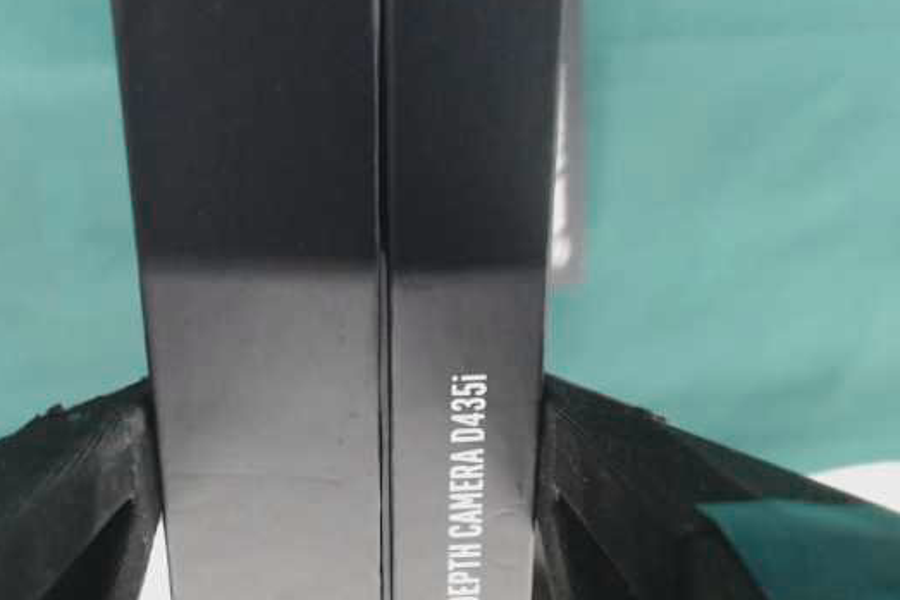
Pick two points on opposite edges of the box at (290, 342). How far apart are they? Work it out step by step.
Actual size ≈ 5.3 cm
Opposite edges: (148, 342), (542, 342)
Apparent size = 542 - 148 = 394 px
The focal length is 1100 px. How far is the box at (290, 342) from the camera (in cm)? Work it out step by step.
Depth = focal length * actual size / apparent size = 1100 * 5.3 / 394 = 14.8 cm
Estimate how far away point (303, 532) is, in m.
0.157
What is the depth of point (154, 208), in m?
0.141
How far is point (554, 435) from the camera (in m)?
0.143
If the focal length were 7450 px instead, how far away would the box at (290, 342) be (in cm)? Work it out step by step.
Depth = focal length * actual size / apparent size = 7450 * 5.3 / 394 = 100.2 cm
